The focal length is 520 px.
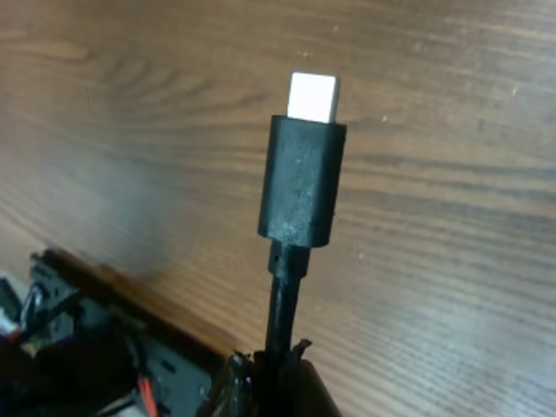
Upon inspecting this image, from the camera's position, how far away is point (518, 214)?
0.257m

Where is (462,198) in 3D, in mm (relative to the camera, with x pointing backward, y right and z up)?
(-272, 97, 5)

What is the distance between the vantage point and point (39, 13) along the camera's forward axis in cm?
45.7

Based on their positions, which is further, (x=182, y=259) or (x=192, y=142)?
(x=182, y=259)

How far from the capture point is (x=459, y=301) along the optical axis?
28.4 cm

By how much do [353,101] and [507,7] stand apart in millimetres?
92

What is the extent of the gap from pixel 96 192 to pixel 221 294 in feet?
0.514

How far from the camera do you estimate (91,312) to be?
0.454m

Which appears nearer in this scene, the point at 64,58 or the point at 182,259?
the point at 182,259

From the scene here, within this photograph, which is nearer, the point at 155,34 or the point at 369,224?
the point at 369,224

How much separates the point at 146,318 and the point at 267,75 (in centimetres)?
23.1

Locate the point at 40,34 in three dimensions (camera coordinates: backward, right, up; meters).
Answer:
(-0.462, -0.213, 0.157)

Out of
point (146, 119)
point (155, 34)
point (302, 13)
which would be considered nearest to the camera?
point (302, 13)

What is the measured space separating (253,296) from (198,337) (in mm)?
76

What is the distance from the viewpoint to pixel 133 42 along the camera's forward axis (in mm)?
393

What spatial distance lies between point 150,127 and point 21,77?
184mm

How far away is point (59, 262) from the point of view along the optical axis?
0.508 meters

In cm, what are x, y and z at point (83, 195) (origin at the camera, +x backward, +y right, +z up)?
(-47.2, -17.6, 1.2)

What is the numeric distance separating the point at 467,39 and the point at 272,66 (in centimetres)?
12.0

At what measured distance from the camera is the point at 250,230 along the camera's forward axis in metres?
0.363

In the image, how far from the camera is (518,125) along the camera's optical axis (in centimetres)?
24.9

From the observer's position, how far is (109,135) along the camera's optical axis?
433 mm

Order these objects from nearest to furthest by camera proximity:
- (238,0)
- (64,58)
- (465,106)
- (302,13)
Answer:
(465,106) < (302,13) < (238,0) < (64,58)
